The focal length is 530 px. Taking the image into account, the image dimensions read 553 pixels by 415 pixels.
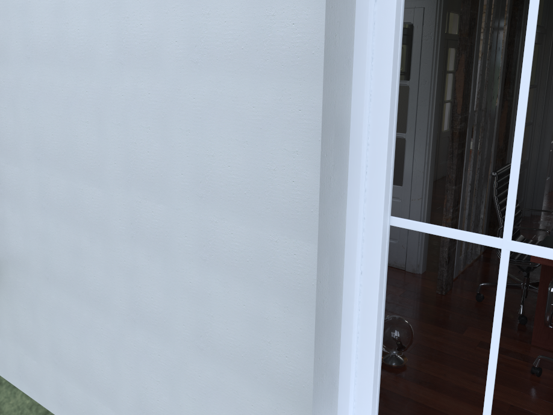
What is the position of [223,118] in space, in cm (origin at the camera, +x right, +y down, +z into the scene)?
(-17, -28, 168)

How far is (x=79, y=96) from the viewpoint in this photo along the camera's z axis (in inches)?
83.4

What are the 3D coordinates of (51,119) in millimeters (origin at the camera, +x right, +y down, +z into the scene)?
(-961, -376, 2277)

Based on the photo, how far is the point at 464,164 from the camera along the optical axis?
4190mm

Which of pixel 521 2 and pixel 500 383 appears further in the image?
pixel 521 2

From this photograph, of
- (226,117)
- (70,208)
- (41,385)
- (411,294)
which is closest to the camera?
(226,117)

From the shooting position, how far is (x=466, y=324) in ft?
12.2

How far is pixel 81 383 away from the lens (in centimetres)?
257

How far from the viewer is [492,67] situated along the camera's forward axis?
435cm

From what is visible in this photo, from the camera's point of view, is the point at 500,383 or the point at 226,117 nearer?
the point at 226,117

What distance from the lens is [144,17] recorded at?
5.90 feet

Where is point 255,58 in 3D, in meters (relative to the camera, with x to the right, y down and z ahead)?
(-0.06, -0.44, 1.55)

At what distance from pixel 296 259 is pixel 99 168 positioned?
0.98 m

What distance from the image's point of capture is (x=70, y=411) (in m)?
2.69

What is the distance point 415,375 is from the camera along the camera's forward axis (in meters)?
3.13

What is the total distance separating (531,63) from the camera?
1023mm

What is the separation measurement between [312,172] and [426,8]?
3.08 m

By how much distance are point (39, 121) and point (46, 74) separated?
0.22 metres

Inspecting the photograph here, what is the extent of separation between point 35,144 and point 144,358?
1060 mm

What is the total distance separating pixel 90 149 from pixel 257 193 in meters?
0.87

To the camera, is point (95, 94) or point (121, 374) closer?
point (95, 94)

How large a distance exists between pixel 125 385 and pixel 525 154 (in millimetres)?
5171

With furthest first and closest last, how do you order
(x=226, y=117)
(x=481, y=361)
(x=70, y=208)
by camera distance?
(x=481, y=361) > (x=70, y=208) > (x=226, y=117)
